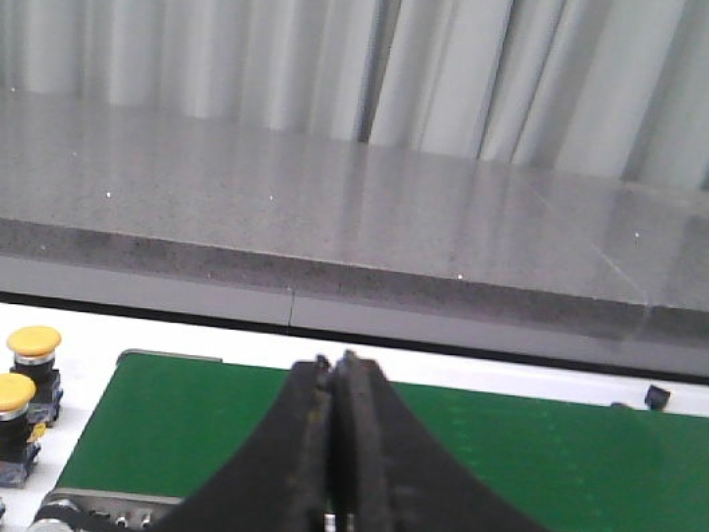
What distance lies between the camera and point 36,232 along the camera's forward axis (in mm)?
655

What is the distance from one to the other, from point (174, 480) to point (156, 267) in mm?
323

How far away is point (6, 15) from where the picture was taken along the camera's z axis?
1173 mm

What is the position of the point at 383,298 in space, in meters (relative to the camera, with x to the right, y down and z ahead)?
(0.032, 0.034, 0.709)

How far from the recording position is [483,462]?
18.44 inches

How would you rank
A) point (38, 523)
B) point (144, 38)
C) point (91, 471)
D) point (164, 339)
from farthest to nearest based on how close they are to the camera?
point (144, 38)
point (164, 339)
point (91, 471)
point (38, 523)

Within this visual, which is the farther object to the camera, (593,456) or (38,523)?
(593,456)

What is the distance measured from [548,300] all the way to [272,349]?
0.30m

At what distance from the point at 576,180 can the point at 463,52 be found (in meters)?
0.32

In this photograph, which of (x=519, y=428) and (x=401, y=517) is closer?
(x=401, y=517)

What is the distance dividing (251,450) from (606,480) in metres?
0.46

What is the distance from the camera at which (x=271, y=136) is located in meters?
1.19

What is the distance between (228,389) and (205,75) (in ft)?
2.82

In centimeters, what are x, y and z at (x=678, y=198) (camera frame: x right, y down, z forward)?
(59.7, -12.4, 124.5)

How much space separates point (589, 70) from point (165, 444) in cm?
114.3

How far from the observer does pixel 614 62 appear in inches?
50.20

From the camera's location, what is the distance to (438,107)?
49.46 inches

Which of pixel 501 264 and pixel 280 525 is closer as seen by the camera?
pixel 280 525

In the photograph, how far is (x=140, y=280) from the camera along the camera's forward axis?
689 millimetres

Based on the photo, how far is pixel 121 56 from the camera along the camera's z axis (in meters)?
1.19

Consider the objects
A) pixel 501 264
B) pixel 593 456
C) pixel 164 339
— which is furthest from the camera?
pixel 501 264

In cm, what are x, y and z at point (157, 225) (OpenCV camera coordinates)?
(-20.9, -4.3, 69.3)

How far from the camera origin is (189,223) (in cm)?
71.7
